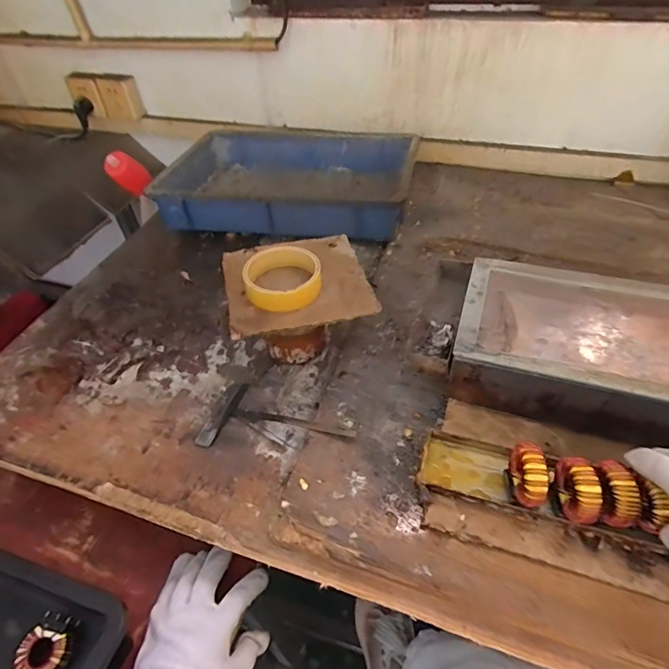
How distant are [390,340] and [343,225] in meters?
0.23

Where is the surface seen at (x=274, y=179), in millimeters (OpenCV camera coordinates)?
(-126, -326, 932)

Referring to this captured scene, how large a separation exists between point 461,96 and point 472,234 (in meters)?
0.32

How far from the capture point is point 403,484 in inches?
16.93

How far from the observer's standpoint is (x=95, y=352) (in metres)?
0.61

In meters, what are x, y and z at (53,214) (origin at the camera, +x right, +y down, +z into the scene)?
(-0.649, -0.277, 1.022)

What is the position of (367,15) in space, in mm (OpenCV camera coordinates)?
(60, -577, 803)

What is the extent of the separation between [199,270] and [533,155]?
2.218 feet

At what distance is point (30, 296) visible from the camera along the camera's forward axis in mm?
1246

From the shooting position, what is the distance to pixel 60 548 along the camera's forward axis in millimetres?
525

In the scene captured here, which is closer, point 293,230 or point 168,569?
point 168,569

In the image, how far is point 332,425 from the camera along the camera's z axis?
1.588 feet

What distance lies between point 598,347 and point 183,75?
3.167 ft

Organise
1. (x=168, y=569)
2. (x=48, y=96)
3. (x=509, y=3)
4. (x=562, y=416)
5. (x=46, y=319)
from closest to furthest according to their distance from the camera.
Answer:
(x=562, y=416) → (x=168, y=569) → (x=46, y=319) → (x=509, y=3) → (x=48, y=96)

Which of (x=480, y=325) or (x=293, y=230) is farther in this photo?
(x=293, y=230)

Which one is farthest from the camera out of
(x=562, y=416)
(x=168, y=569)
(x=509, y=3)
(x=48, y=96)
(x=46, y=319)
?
(x=48, y=96)

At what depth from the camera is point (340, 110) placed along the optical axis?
931mm

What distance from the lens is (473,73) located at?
81.0cm

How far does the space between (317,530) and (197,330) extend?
1.152 feet

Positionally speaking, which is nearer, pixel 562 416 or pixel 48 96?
pixel 562 416

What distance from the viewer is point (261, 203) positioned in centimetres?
70.8

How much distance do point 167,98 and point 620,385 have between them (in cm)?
108.6

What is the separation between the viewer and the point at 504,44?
0.77 metres
